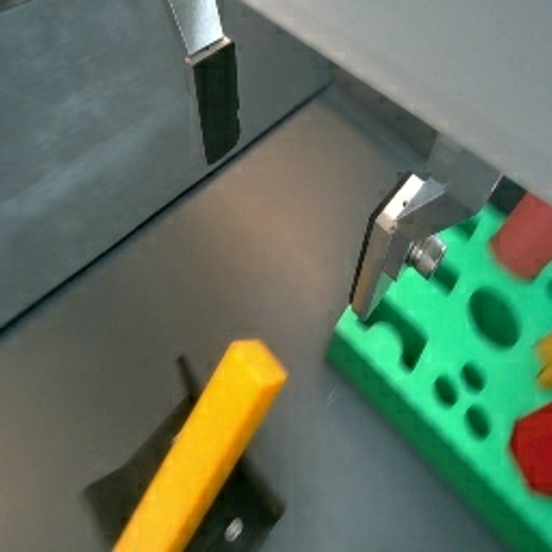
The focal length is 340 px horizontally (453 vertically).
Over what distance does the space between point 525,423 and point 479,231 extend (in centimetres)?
17.4

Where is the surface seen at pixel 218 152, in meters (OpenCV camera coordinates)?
(-0.025, -0.046, 0.165)

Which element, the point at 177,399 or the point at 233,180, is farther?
the point at 233,180

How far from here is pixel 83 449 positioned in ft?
1.007

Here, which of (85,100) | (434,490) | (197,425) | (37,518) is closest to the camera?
(197,425)

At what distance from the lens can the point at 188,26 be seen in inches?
5.29

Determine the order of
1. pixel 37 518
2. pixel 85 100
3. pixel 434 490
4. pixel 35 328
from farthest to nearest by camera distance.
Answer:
pixel 85 100, pixel 35 328, pixel 434 490, pixel 37 518

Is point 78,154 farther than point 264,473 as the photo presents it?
Yes

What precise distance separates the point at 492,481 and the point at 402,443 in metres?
0.078

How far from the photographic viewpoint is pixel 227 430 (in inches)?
8.39

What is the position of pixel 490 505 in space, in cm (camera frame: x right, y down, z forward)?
(19.3, 15.1, 29.1)

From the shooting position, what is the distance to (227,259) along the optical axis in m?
0.406

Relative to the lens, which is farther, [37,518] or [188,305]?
[188,305]

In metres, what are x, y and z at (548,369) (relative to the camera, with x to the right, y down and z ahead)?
(0.260, 0.066, 0.311)

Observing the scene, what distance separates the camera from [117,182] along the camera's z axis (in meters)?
0.393

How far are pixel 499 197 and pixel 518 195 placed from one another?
0.079 feet

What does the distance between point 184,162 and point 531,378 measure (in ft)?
1.383

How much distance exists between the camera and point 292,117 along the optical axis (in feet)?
1.726

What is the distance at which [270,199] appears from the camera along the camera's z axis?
1.482 feet

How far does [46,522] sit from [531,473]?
1.325 ft

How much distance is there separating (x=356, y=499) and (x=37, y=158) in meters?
0.412

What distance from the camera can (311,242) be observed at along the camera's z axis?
427 millimetres

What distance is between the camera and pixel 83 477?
11.71 inches
